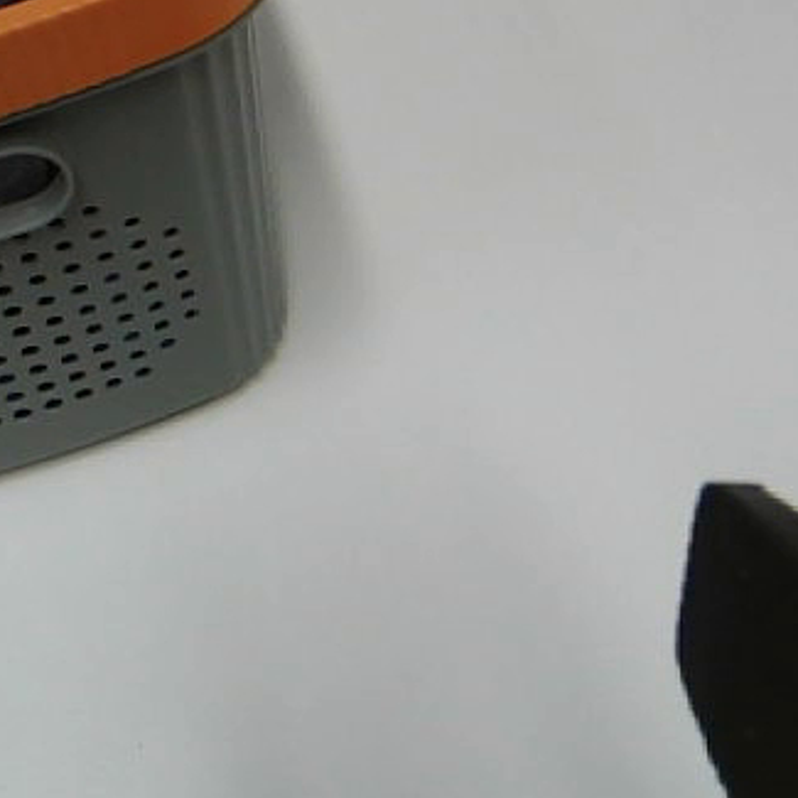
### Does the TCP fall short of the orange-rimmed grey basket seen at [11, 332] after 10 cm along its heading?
Yes.

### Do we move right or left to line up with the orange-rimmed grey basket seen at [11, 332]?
left

